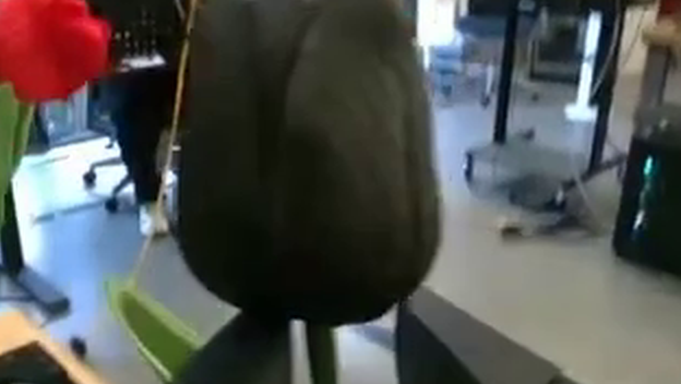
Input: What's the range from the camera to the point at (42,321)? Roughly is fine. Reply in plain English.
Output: The estimated depth of the point at (42,321) from the camera is 2.22 meters.
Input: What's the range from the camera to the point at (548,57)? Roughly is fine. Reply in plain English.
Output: The estimated depth of the point at (548,57) from the camera is 5.13 meters.
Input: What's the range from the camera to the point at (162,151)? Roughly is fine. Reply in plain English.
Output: The estimated depth of the point at (162,151) from the camera is 2.71 meters.
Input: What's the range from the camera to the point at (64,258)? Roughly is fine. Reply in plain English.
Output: The estimated depth of the point at (64,258) from the camera is 2.66 meters.
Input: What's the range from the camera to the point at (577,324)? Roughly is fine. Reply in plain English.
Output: The estimated depth of the point at (577,324) from the camera is 2.36 meters.
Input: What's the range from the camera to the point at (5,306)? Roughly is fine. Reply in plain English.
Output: The estimated depth of the point at (5,306) from the camera is 2.29 meters.
